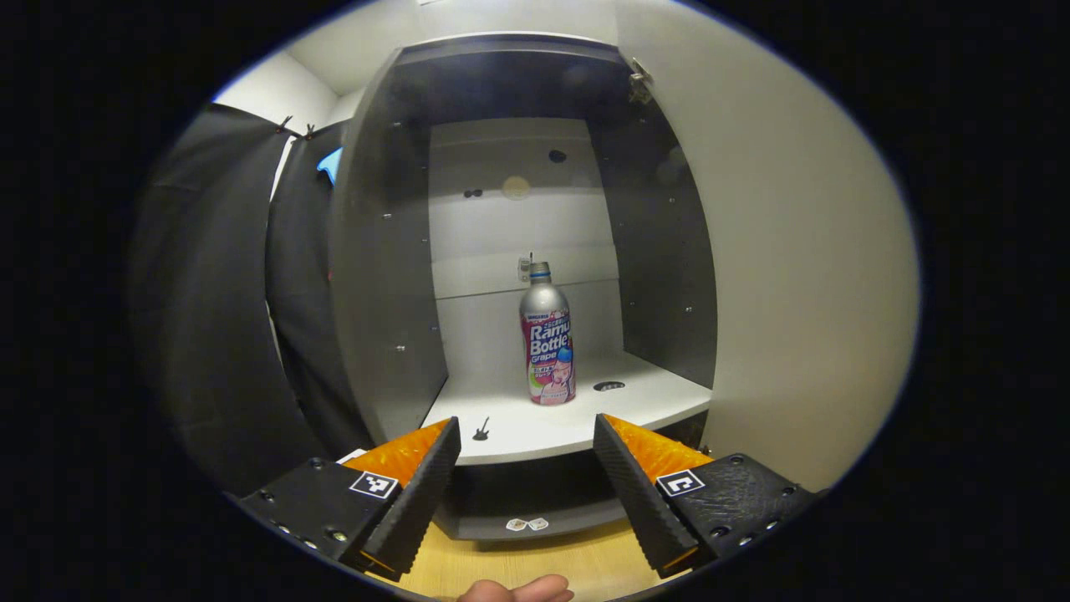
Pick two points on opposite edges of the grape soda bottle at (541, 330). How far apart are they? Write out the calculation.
Real size ≈ 5.7 cm
Opposite edges: (523, 332), (571, 327)
Size in pixels = √((571 - 523)² + (332 - 327)²) = 48 px
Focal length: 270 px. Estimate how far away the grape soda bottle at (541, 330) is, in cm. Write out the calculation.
Depth = focal length × real size / size in pixels = 270 × 5.7 / 48 = 32.1 cm
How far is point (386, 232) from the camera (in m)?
0.250
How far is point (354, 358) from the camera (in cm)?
16.4
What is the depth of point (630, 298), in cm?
46.2
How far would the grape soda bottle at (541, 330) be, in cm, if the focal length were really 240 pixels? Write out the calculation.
Depth = focal length × real size / size in pixels = 240 × 5.7 / 48 = 28.5 cm
